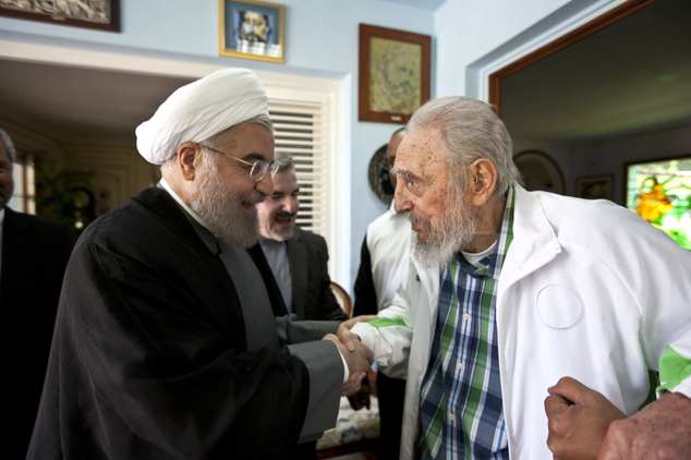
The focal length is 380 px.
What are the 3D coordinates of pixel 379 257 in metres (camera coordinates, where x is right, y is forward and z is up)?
(0.20, 2.21, -0.16)

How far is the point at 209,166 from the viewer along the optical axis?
4.15ft

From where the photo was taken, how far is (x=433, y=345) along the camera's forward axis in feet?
4.53

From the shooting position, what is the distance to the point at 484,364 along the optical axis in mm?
1192

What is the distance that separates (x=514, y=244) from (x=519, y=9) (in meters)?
1.95

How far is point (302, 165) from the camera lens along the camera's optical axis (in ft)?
10.5

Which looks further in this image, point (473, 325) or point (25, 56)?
point (25, 56)

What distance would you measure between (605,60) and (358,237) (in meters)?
1.98

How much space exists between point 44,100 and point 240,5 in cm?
463

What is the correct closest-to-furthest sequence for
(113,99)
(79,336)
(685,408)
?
(685,408), (79,336), (113,99)

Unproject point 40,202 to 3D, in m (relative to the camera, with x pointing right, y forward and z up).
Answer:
(-5.06, 6.28, 0.46)

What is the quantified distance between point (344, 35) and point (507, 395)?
9.29 ft

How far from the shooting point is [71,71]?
14.2ft

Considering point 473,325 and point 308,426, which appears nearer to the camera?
point 308,426

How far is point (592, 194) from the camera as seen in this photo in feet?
7.11

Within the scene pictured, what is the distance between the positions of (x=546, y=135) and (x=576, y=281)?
1.81m

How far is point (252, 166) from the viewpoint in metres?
1.30

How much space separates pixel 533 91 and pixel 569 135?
1.38 ft

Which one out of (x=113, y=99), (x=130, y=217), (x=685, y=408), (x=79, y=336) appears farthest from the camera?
(x=113, y=99)

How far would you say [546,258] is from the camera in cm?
106

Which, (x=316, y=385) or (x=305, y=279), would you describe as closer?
(x=316, y=385)

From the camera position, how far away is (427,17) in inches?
126

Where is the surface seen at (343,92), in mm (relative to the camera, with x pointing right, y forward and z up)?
(-14, 3146, 1147)
